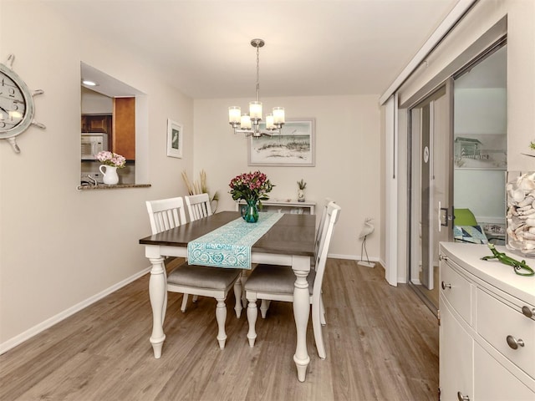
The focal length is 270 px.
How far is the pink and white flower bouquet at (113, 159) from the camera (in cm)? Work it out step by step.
Edges: (97, 154), (125, 164)
True size ≈ 29.3 cm
Apparent size = √((125 − 97)² + (164 − 154)²) = 30 px
Distance from the camera = focal length × true size ÷ apparent size = 270 × 29.3 ÷ 30 = 263.7 cm
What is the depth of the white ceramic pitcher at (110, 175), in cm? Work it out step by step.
Edges: (109, 165), (109, 185)
True size ≈ 19.4 cm
Apparent size = 185 − 165 = 20 px
Distance from the camera = focal length × true size ÷ apparent size = 270 × 19.4 ÷ 20 = 261.9 cm
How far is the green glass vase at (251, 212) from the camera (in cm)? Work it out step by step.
Edges: (250, 199), (249, 223)
True size ≈ 21.2 cm
Apparent size = √((250 − 249)² + (223 − 199)²) = 24 px
Distance from the camera = focal length × true size ÷ apparent size = 270 × 21.2 ÷ 24 = 238.5 cm
